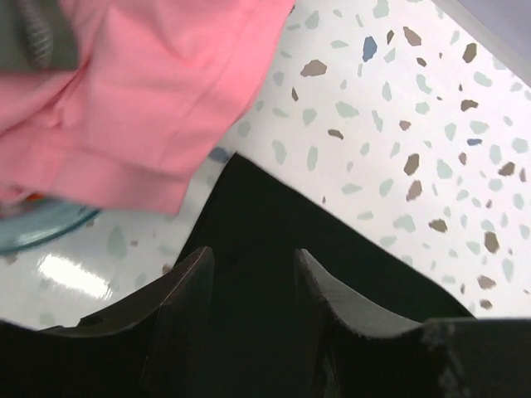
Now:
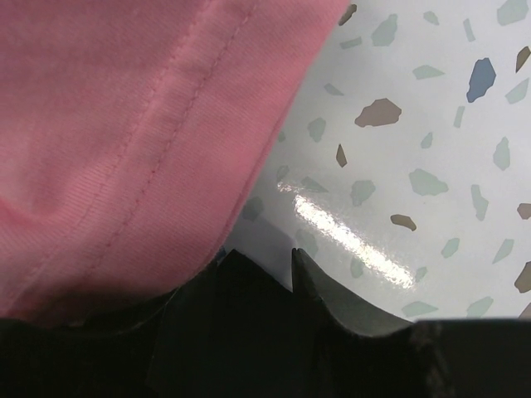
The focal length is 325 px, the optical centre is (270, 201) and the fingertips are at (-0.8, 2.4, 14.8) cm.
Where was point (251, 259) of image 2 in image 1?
[247, 158]
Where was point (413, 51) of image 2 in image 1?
[329, 32]
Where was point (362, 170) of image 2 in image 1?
[308, 102]
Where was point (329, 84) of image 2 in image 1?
[283, 51]
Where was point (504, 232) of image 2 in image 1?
[393, 138]
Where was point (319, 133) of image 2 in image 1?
[280, 81]
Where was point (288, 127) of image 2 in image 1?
[267, 73]
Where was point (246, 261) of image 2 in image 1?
[244, 160]
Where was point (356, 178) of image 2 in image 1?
[305, 107]
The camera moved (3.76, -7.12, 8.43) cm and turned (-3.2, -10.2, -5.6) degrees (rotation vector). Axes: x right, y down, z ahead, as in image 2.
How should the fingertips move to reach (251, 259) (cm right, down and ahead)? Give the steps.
In image 1: (247, 158)
Lens distortion: small
With the camera's turn undone = (247, 158) rotated by (3.2, 10.2, 5.6) degrees = (310, 140)
Disparity in y = 140 - 259 = -119 px
Pixels from centre = 140 - 201 = -61 px
Depth = (focal length * move down - pixels from centre * move ahead) / disparity = (325 * (-7.12) - (-61) * 8.43) / (-119) = (-2314 - (-514.23)) / (-119) = -1799.77 / (-119) = 15.1 cm
Right of the camera = (x - centre x) * depth / focal length = (251 - 270) * 15.1 / 325 = -0.9 cm
Down from the camera = (y - centre y) * depth / focal length = (259 - 201) * 15.1 / 325 = 2.7 cm
From the fingertips = (right, down, depth) - fingertips = (-0.9, 2.7, 15.1) - (-0.8, 2.4, 14.8) = (-0.1, 0.3, 0.3) cm
Between the fingers? yes
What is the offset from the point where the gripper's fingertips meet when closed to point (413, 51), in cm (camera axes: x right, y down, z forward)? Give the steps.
In image 1: (329, 32)
Lens distortion: small
With the camera's turn undone = (329, 32) rotated by (3.2, 10.2, 5.6) degrees = (413, 8)
Disparity in y = 8 - 51 = -43 px
Pixels from centre = 8 - 201 = -193 px
Depth = (focal length * move down - pixels from centre * move ahead) / disparity = (325 * (-7.12) - (-193) * 8.43) / (-43) = (-2314 - (-1626.99)) / (-43) = -687.01 / (-43) = 16.0 cm
Right of the camera = (x - centre x) * depth / focal length = (413 - 270) * 16.0 / 325 = 7.0 cm
Down from the camera = (y - centre y) * depth / focal length = (51 - 201) * 16.0 / 325 = -7.4 cm
From the fingertips = (right, down, depth) - fingertips = (7.0, -7.4, 16.0) - (-0.8, 2.4, 14.8) = (7.8, -9.8, 1.2) cm
Between the fingers? no
